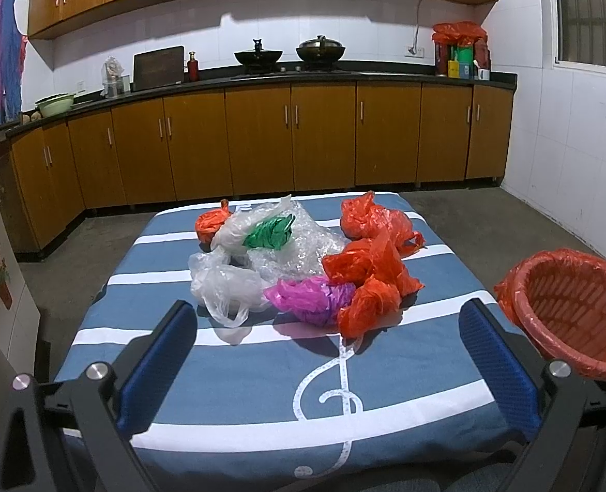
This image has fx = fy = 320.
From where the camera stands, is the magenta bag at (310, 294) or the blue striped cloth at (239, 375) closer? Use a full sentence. Comparing how far the magenta bag at (310, 294) and the blue striped cloth at (239, 375) are from the camera, the nearer is the blue striped cloth.
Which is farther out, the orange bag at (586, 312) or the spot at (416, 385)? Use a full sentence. Between the spot at (416, 385) and the orange bag at (586, 312), the one that lies farther from the camera is the orange bag at (586, 312).
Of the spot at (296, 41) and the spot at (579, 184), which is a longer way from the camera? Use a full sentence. Out of the spot at (296, 41) and the spot at (579, 184), the one further from the camera is the spot at (296, 41).
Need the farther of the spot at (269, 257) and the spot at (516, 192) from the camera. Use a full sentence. Between the spot at (269, 257) and the spot at (516, 192), the more distant from the lens is the spot at (516, 192).
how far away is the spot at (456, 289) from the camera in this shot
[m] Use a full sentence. The estimated depth of the spot at (456, 289) from the camera is 0.385 metres.
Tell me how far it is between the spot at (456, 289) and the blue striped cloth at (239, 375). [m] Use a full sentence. A string stretched from the spot at (456, 289) to the blue striped cloth at (239, 375) would measure 0.290 metres.
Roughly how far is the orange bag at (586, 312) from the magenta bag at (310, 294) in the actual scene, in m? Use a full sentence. The orange bag at (586, 312) and the magenta bag at (310, 294) are 0.505 metres apart.
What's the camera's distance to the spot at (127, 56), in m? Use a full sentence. The distance between the lens and the spot at (127, 56) is 1.814 metres.
